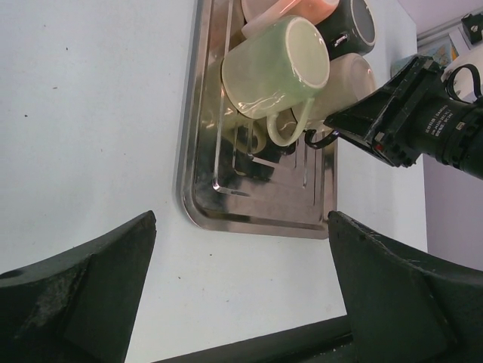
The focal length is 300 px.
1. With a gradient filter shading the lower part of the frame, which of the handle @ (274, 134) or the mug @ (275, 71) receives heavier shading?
the handle
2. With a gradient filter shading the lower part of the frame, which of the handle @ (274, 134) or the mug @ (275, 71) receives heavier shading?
the handle
